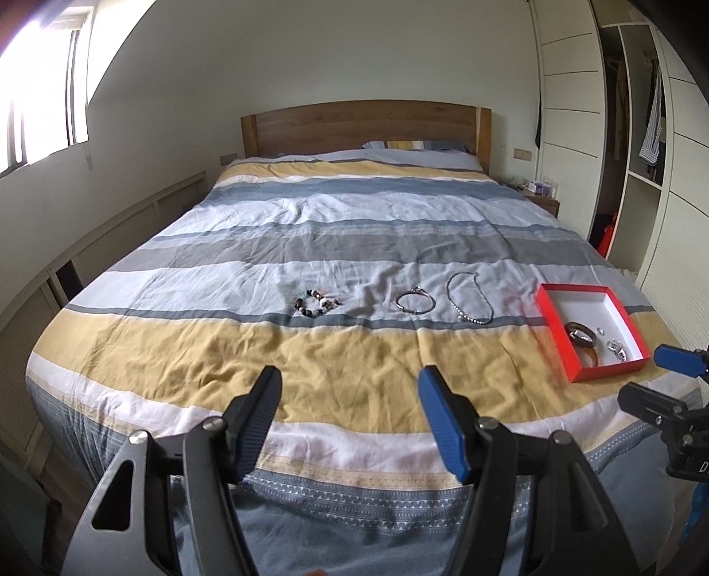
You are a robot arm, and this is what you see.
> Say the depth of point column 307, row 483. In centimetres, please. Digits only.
22.2
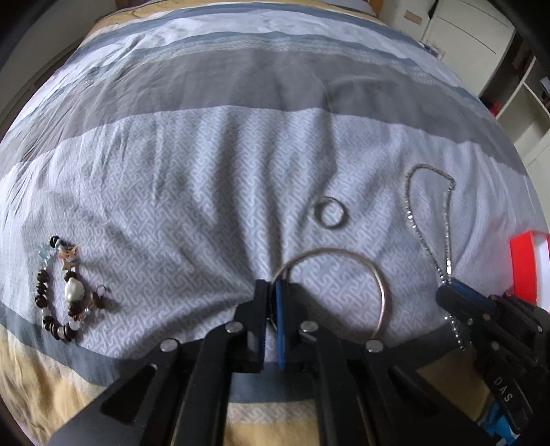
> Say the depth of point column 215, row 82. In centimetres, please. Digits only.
16.2
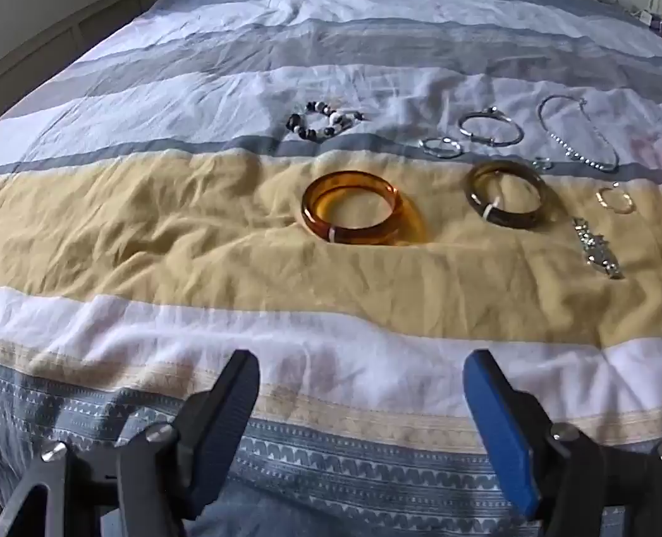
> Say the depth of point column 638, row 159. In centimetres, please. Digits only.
30.6
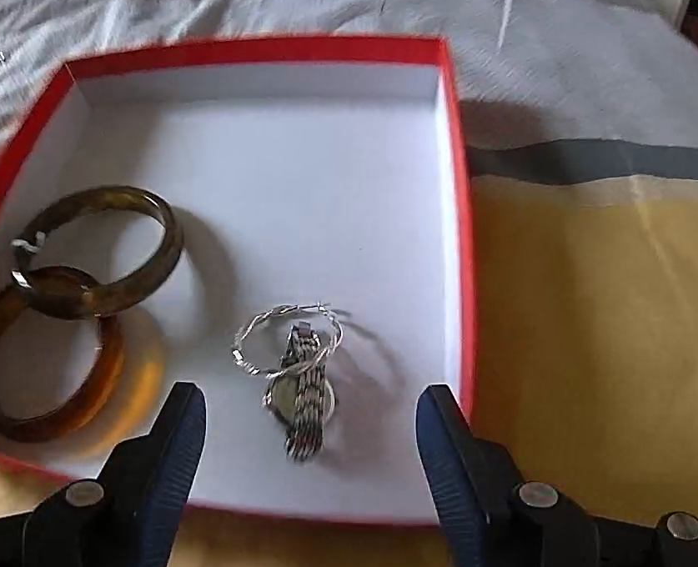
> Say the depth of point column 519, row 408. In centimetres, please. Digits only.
16.4
